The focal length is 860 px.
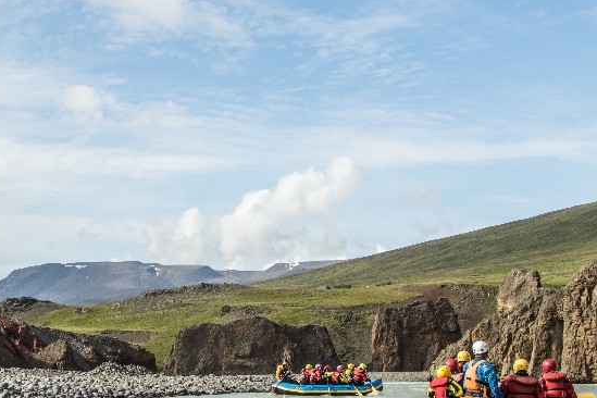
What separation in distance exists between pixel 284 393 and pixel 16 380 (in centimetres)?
1272

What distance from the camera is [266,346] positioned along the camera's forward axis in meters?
59.0

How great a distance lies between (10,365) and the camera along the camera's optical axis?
4634 cm

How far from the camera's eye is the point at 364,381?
42.0 m

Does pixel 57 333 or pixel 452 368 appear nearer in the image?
pixel 452 368

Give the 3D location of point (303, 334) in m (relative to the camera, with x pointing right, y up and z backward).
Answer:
(0.38, -9.58, -60.83)

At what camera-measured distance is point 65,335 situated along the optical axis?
59400mm

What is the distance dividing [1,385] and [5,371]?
950 centimetres

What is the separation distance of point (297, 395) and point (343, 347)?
33058 mm

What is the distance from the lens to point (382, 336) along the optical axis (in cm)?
6437

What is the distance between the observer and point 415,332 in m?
64.6

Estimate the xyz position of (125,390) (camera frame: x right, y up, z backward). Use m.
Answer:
(-7.87, -8.75, -38.55)

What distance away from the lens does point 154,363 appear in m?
61.1

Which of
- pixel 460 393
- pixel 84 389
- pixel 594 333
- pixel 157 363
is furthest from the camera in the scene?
pixel 157 363

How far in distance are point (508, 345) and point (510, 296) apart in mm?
9234

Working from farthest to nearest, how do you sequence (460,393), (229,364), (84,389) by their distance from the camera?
(229,364)
(84,389)
(460,393)

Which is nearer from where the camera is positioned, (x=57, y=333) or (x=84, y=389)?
(x=84, y=389)

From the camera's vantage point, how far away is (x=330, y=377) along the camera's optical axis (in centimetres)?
4195

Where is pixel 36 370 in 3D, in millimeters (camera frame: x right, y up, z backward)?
(-14271, -9331, -45798)

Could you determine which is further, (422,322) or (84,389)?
(422,322)

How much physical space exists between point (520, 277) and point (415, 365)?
389 inches

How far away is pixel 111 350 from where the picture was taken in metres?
56.5

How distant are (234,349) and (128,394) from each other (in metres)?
21.0
